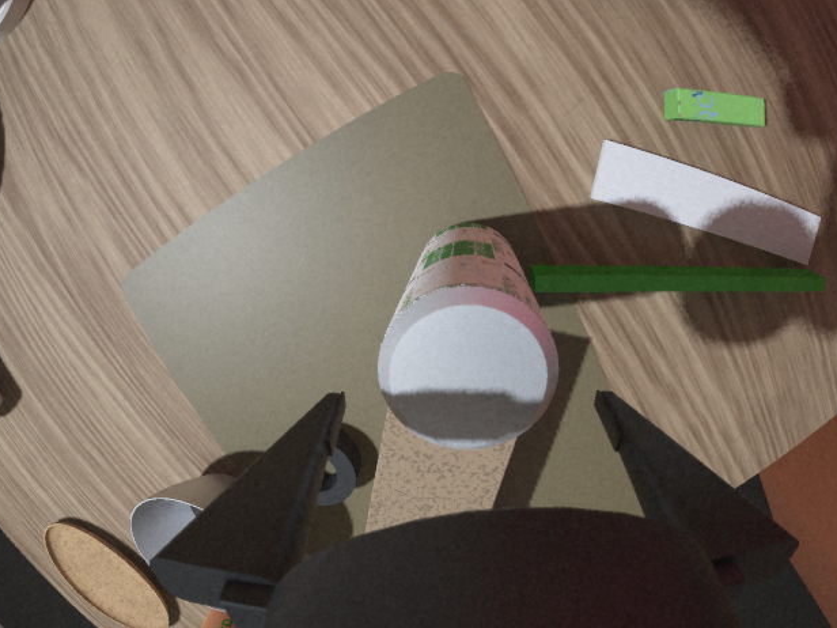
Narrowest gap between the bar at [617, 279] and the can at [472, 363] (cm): 0.7
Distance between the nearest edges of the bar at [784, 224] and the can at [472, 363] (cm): 5.1
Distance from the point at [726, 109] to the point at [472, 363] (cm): 19.9
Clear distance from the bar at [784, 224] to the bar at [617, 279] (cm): 0.3
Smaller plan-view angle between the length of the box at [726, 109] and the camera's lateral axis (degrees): 4
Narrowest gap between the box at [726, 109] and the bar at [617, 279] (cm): 8.3
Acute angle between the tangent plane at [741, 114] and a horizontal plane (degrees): 1
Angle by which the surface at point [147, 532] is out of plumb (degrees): 17
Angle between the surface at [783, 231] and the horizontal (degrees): 0
